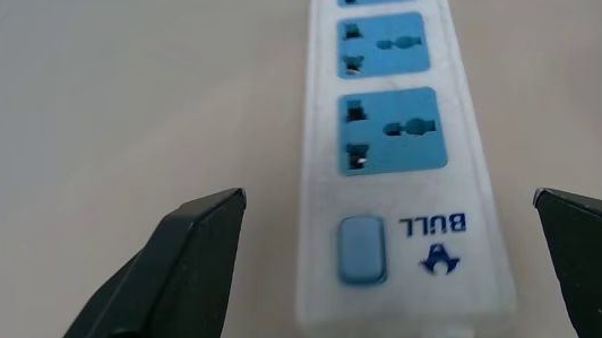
The length of the blue switch is about 2 cm.
From the lens, the white charger is about 12 cm away.
The camera sees the blue switch at a depth of 12 cm.
From the white charger at (405, 266) to the blue switch at (362, 260) it is 1 cm.
